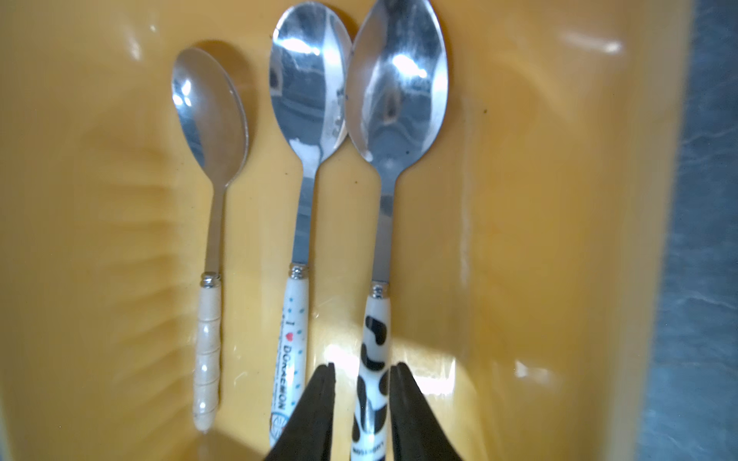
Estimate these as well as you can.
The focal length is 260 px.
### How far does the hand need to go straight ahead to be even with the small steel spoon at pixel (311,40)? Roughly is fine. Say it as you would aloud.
two inches

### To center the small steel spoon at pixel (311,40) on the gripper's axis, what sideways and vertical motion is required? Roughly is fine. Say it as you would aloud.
left: one inch and up: four inches

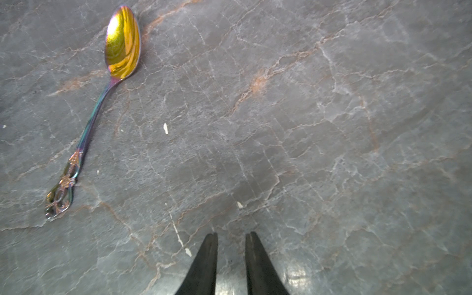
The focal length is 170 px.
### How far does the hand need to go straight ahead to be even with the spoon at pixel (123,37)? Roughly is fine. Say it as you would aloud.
four inches

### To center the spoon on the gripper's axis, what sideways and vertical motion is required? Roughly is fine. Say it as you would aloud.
left: four inches and up: four inches

